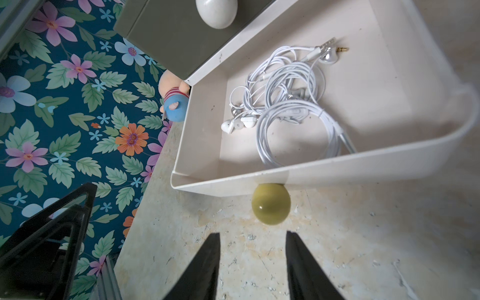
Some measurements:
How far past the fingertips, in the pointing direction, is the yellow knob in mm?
22 millimetres
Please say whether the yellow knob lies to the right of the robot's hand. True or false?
true
